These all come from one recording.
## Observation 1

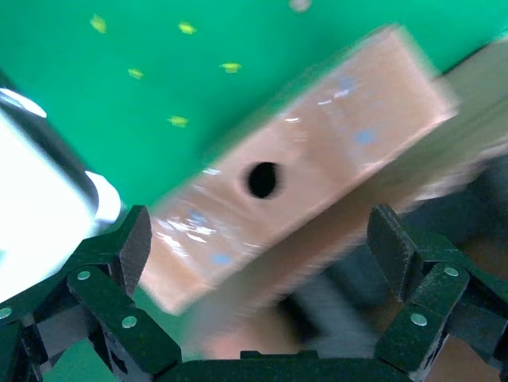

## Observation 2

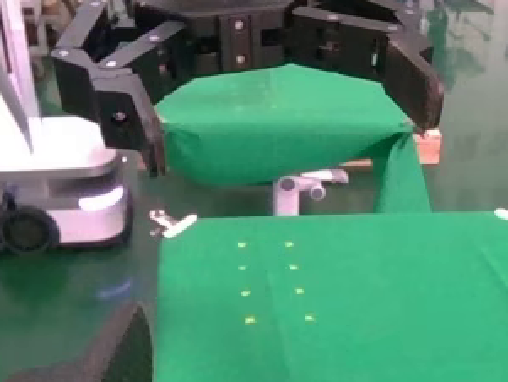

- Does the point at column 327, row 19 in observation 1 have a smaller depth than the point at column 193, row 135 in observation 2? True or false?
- True.
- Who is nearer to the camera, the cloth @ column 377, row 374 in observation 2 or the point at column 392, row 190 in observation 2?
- The cloth @ column 377, row 374 in observation 2.
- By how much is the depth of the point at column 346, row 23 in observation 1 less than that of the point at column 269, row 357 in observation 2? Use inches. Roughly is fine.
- 20 inches.
